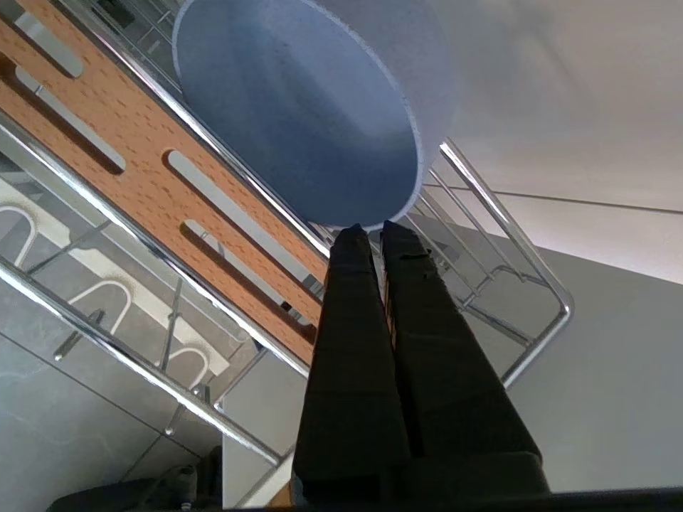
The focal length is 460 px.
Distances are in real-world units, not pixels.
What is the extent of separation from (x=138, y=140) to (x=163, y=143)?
11 millimetres

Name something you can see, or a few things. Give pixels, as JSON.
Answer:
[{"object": "blue-grey bowl", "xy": [292, 114]}, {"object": "chrome wire", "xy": [514, 235]}, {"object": "wooden strip", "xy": [120, 163]}]

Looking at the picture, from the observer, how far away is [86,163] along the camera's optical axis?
0.198 m

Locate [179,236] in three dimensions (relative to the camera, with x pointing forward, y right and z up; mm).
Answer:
(211, -74, 9)

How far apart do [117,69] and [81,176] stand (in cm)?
4.8

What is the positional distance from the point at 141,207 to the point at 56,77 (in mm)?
62

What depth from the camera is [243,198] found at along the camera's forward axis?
0.715 ft

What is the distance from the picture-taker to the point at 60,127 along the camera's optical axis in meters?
0.193

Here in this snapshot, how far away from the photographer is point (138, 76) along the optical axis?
0.195m

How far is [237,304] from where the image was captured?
0.220 m

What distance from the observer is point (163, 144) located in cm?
20.4

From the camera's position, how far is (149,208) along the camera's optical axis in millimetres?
207

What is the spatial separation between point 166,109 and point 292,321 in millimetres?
113

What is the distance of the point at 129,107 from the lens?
0.649 ft

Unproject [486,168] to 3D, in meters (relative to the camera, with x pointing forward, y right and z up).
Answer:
(0.483, 0.151, 0.091)
